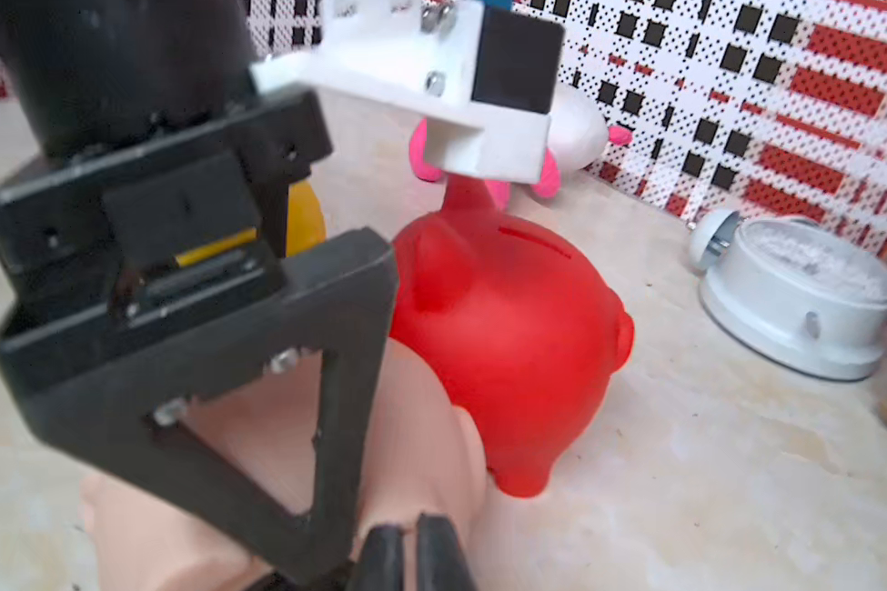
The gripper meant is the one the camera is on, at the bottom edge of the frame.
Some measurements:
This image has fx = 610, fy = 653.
Check whether the red pig sits less than 3 in away from the jaw tips.
[A] Yes
[B] No
[B] No
